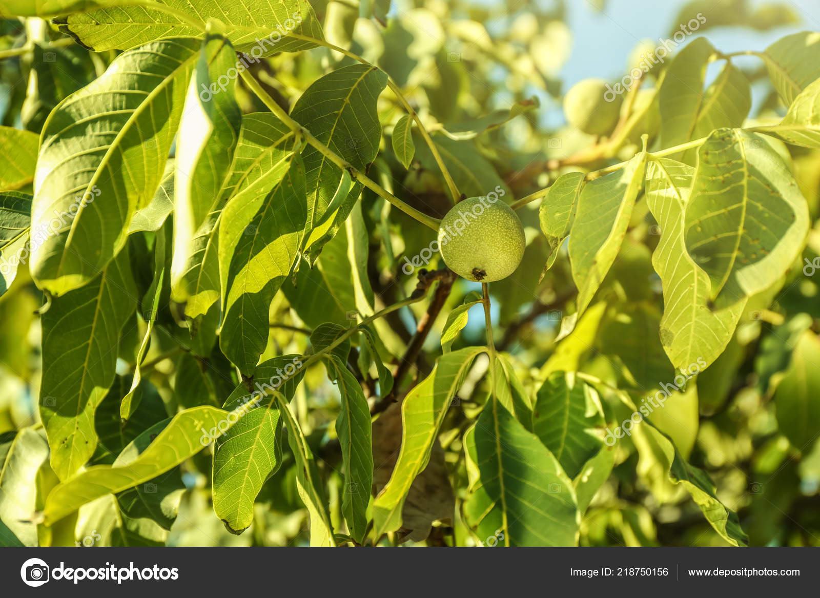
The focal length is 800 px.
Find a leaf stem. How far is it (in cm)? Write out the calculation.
Position in the image: (616, 168)
Opposite edges: (510, 205), (771, 126)
Span in the image = √((771 - 510)² + (205 - 126)²) = 273 px
Actual span ≈ 12.7 cm
Depth = focal length × actual span / span in the image = 800 × 12.7 / 273 = 37.2 cm
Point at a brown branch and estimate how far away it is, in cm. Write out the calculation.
Position in the image: (420, 329)
Opposite edges: (379, 413), (446, 268)
Span in the image = √((446 - 379)² + (413 - 268)²) = 160 px
Actual span ≈ 9.8 cm
Depth = focal length × actual span / span in the image = 800 × 9.8 / 160 = 49.0 cm
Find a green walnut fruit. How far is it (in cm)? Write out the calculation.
Position in the image: (482, 240)
Opposite edges: (450, 210), (514, 269)
Span in the image = √((514 - 450)² + (269 - 210)²) = 87 px
Actual span ≈ 4.2 cm
Depth = focal length × actual span / span in the image = 800 × 4.2 / 87 = 38.6 cm
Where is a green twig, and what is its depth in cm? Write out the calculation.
Position in the image: (334, 156)
Opposite edges: (242, 77), (437, 230)
Span in the image = √((437 - 242)² + (230 - 77)²) = 248 px
Actual span ≈ 11.4 cm
Depth = focal length × actual span / span in the image = 800 × 11.4 / 248 = 36.8 cm
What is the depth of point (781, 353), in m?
0.633
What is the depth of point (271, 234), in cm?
36.3
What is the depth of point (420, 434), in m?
0.366
